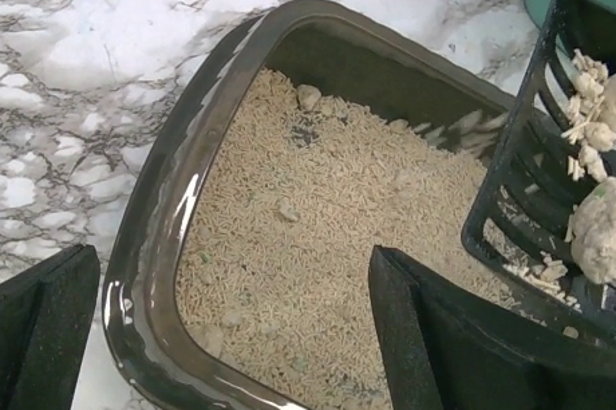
- the litter box at [330, 48] separation from fingertips: 8.5 inches.
- gripper tip distance to the black slotted plastic scoop at [529, 196]: 3.9 inches.
